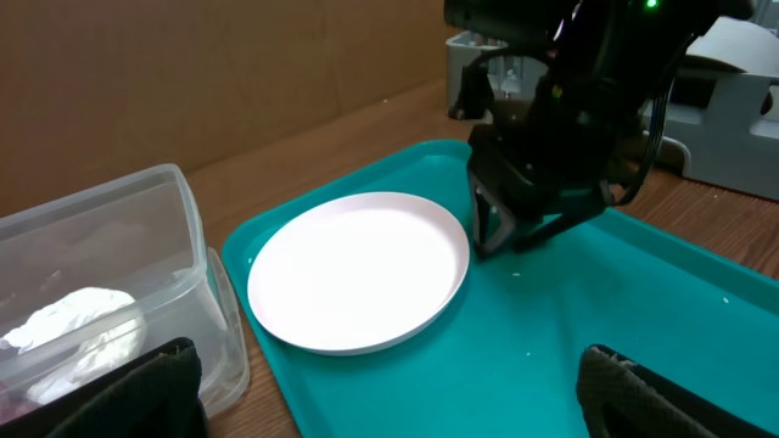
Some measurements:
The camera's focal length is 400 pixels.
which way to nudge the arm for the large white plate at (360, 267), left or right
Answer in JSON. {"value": "left"}
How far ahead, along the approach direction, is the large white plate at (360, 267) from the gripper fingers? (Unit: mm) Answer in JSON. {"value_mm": 224}
